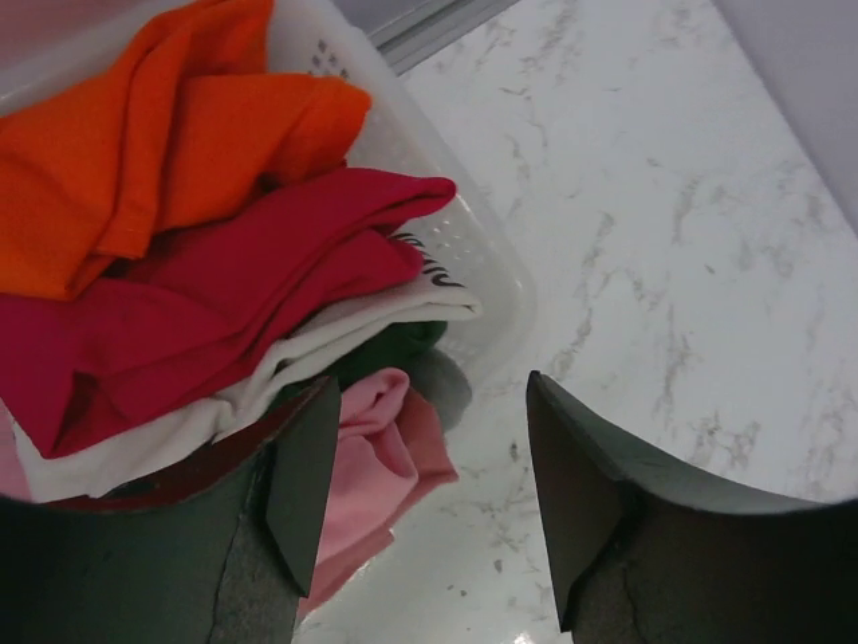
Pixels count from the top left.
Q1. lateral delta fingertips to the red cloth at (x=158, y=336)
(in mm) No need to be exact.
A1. Left by 115 mm.

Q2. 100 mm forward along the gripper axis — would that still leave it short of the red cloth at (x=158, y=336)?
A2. No.

